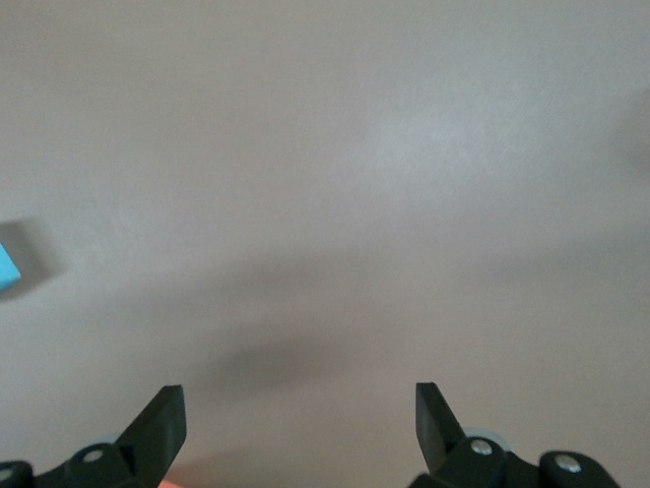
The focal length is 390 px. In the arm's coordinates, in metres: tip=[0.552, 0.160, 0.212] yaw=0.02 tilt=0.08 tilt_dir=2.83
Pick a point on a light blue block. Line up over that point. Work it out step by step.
Light blue block: pixel (10, 275)
Going straight down, the gripper lands at: (330, 288)
Offset right in the picture ≈ -0.309 m
Offset up in the picture ≈ 0.018 m
Picture right, in the arm's axes = (cos(yaw), sin(yaw)) = (cos(0.02), sin(0.02)) = (1.000, 0.020)
Picture up, in the arm's axes = (-sin(yaw), cos(yaw)) = (-0.020, 1.000)
Move = offset right × picture right + offset up × picture up = -0.309 × (1.000, 0.020) + 0.018 × (-0.020, 1.000) = (-0.309, 0.012) m
Goal = tip + move = (0.552, 0.160) + (-0.309, 0.012) = (0.243, 0.172) m
Distance to move = √((-0.309)² + 0.012²) = 0.309 m
Lined up already (within 0.02 m)? 0.309 ≥ 0.02, so no
